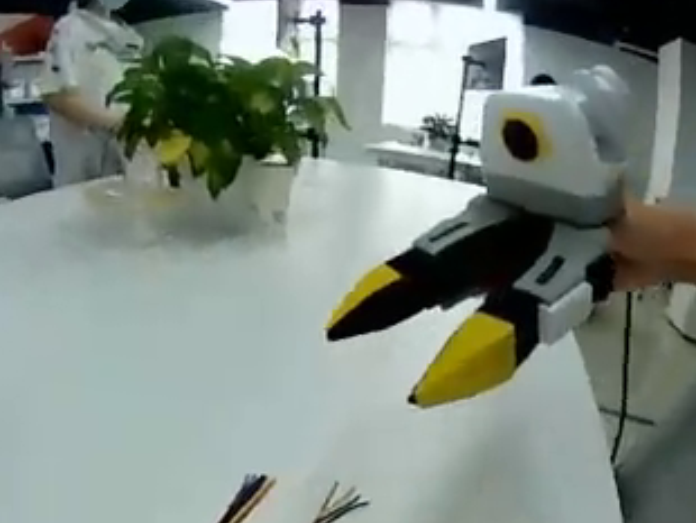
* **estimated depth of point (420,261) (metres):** 0.242
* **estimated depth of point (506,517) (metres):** 0.254
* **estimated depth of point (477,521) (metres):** 0.249
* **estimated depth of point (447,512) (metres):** 0.254
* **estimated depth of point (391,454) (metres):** 0.300
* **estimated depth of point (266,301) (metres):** 0.515
